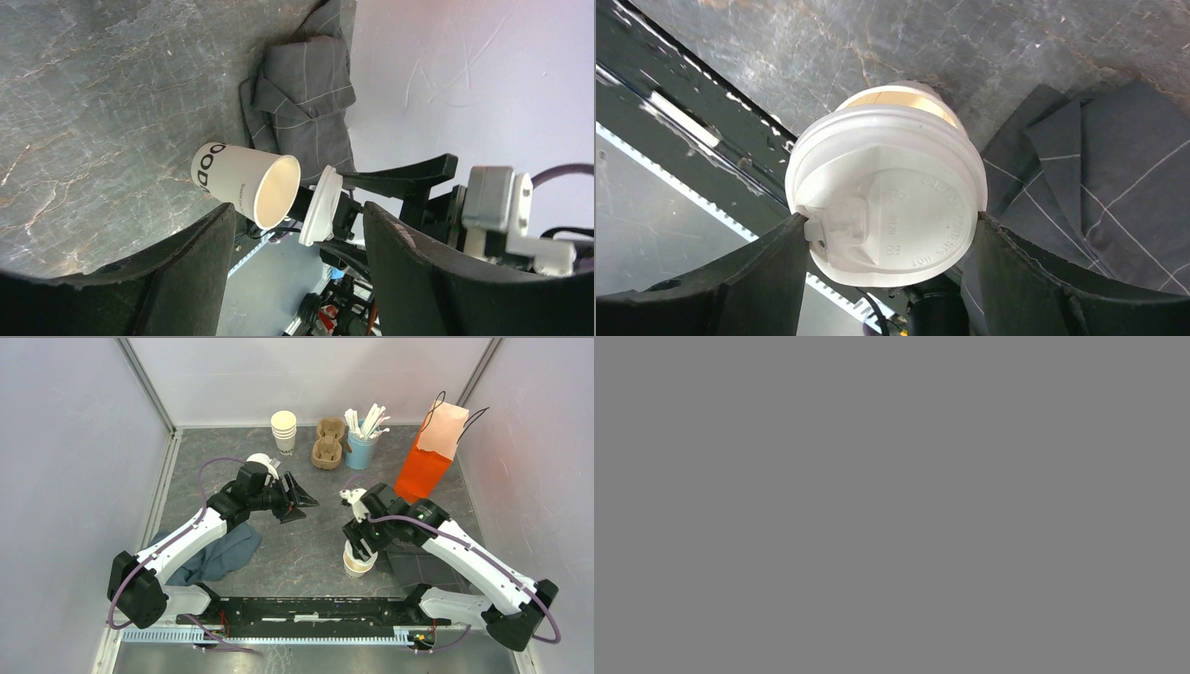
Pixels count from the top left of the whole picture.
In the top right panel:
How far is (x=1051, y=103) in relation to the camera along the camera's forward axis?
282mm

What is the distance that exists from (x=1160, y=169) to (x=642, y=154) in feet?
1.481

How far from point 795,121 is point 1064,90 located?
23.0cm

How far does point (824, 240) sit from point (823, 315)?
1.001 ft

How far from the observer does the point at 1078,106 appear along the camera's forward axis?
260 millimetres

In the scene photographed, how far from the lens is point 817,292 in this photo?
0.392m

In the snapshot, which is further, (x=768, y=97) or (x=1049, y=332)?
(x=768, y=97)

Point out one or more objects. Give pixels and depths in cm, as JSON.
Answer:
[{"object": "grey checked cloth", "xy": [1122, 186], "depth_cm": 25.6}]

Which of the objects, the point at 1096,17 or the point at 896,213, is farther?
the point at 1096,17

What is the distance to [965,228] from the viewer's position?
143 mm

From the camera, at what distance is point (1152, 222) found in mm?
264

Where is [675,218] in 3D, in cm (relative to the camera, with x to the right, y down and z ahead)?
(-23.1, 5.3, 37.2)

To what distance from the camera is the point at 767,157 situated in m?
0.334

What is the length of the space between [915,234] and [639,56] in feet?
1.013

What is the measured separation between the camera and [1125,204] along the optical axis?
0.260m

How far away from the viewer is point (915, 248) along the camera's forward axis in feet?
0.484

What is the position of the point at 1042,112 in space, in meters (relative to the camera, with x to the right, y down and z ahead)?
(0.121, -0.045, 0.285)

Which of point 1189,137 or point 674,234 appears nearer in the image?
point 1189,137
